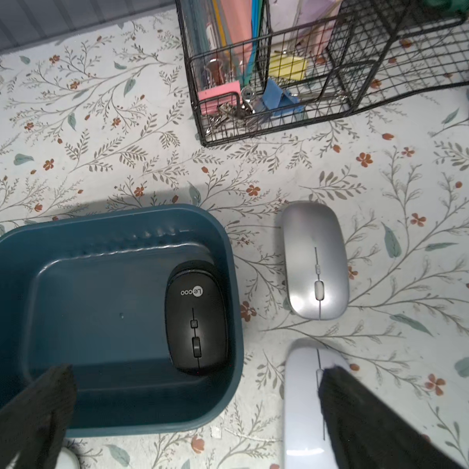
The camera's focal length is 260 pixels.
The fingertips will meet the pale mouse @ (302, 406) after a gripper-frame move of 0.08 m to the right, 0.13 m down and 0.07 m forward.
